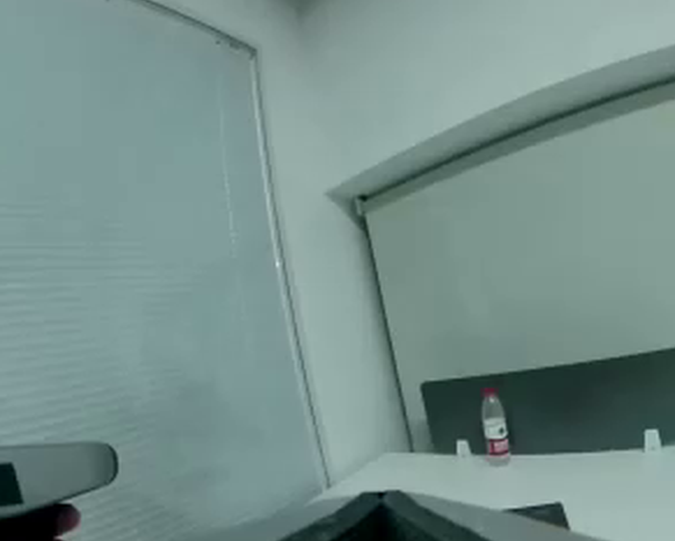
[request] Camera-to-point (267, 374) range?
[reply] The distance from the camera to point (267, 374) is 98.3 centimetres.
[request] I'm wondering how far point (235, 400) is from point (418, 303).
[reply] The vector from point (418, 303) to point (235, 400) has a length of 72.2 centimetres.
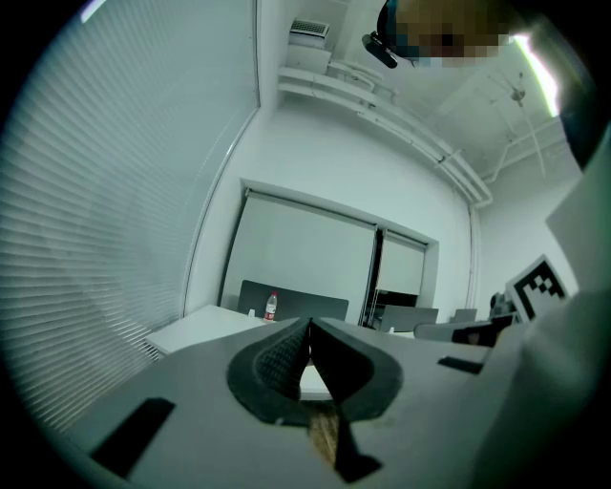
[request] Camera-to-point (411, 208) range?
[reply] The distance from the camera to point (411, 208) is 131.9 centimetres.
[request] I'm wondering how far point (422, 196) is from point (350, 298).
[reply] The vector from point (350, 298) to point (422, 196) has a length of 145.5 centimetres.
